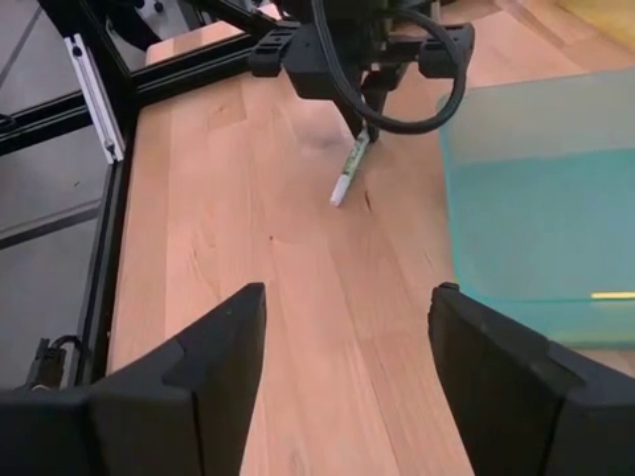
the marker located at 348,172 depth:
0.381 m
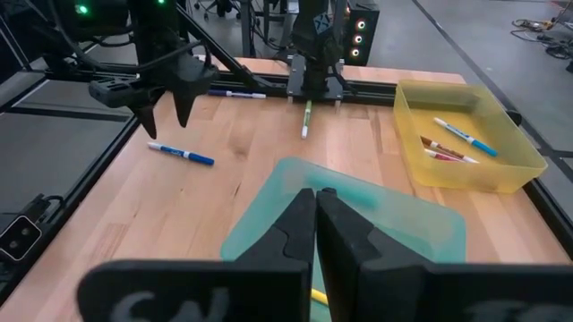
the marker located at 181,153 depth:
0.516 m
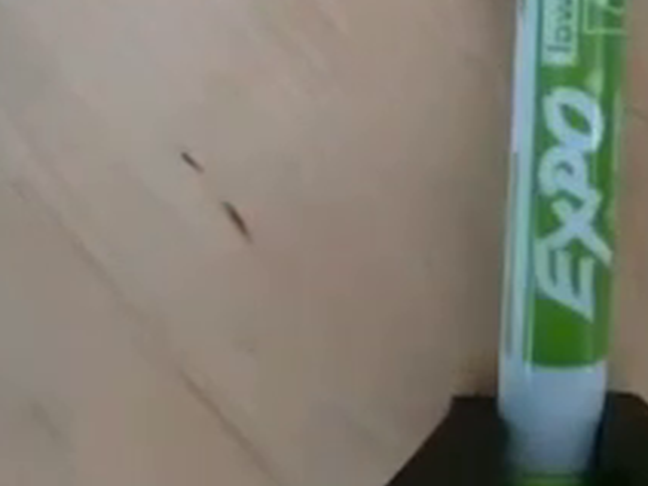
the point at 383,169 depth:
0.101 m
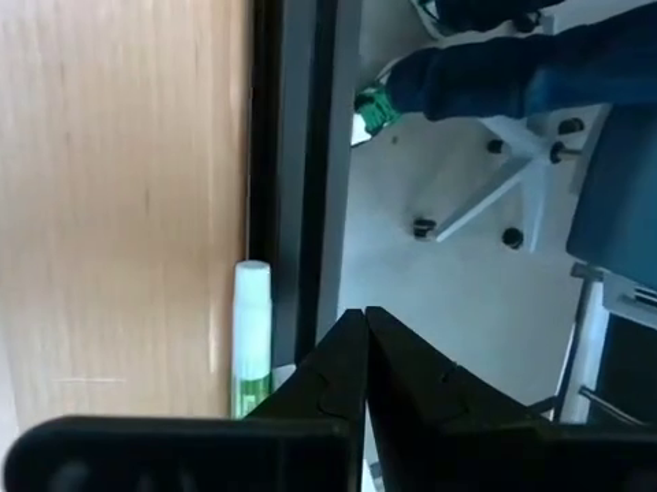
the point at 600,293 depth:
1.820 m
